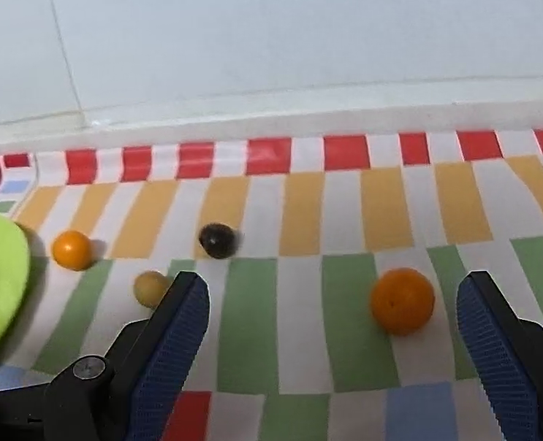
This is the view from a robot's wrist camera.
Say the depth of the surface at (537, 377). Reply in plain English. The surface at (537, 377) sits 6.9 cm from the camera.
Which is further into the scene, the surface at (234, 21) or the surface at (419, 291)? Reply in plain English. Of the surface at (234, 21) and the surface at (419, 291), the one farther from the camera is the surface at (234, 21).
Which is nearest the camera out of the surface at (141, 430) and the surface at (82, 39)? Reply in plain English. Weighing the surface at (141, 430) against the surface at (82, 39) for camera distance, the nearer is the surface at (141, 430).
How far are the surface at (101, 101) and the surface at (537, 377) from each other? Reply in plain English. In the real scene, the surface at (101, 101) and the surface at (537, 377) are separated by 46.6 cm, point to point.
camera to the surface at (72, 217) distance pls
Reply in plain English. Measured from the camera, the surface at (72, 217) is 41.2 cm away.
I'd like the distance from the camera to the surface at (101, 101). Reply in plain English. The camera sees the surface at (101, 101) at a depth of 44.4 cm.
